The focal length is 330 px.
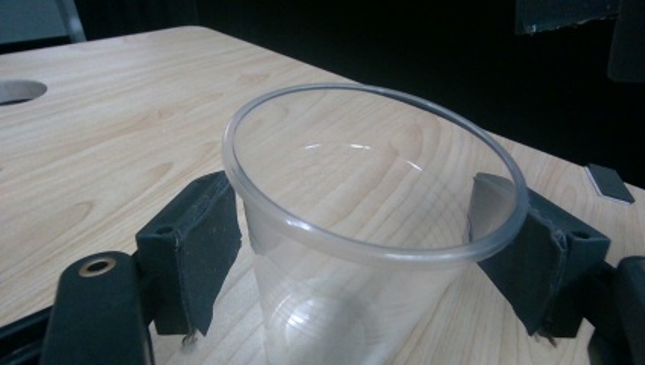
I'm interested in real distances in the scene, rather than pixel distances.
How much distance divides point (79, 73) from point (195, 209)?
0.316m

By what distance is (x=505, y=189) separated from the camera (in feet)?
0.253

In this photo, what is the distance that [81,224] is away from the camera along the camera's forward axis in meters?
0.166

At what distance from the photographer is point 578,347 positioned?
14.6 cm

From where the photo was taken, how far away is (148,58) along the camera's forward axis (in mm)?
347

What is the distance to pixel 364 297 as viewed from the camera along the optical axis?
0.062 m

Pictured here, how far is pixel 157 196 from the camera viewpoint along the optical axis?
188 mm

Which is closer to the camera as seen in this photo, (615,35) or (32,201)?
(615,35)

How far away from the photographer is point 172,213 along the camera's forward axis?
2.87 inches

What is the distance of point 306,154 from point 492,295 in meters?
0.122

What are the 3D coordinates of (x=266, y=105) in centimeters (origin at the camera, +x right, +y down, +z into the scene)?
(-1.5, -2.0, 8.7)

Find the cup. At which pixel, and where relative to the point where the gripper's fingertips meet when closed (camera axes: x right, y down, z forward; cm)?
(343,304), offset (-0.5, 1.7, -4.8)

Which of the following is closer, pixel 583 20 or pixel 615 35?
pixel 615 35

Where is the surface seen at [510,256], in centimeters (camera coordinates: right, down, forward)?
(4.6, 1.8, 8.1)

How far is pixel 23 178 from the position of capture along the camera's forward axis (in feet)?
0.613

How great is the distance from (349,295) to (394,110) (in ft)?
0.198

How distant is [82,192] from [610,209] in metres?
0.343

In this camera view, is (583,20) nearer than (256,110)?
No
